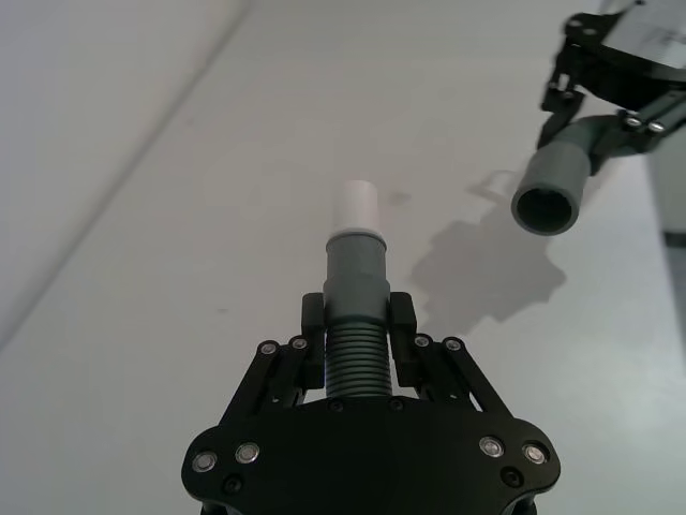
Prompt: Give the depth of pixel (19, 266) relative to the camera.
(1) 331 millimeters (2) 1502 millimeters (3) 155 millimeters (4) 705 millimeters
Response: (1) 331 millimeters

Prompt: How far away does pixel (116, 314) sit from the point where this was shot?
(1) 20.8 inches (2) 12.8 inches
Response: (2) 12.8 inches

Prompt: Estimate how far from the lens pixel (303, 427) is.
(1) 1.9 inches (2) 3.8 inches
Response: (2) 3.8 inches

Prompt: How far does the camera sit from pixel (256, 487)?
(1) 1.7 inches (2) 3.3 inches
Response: (2) 3.3 inches

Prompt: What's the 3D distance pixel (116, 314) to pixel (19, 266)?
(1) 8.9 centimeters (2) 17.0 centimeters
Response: (1) 8.9 centimeters

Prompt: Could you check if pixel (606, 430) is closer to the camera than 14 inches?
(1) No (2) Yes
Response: (2) Yes

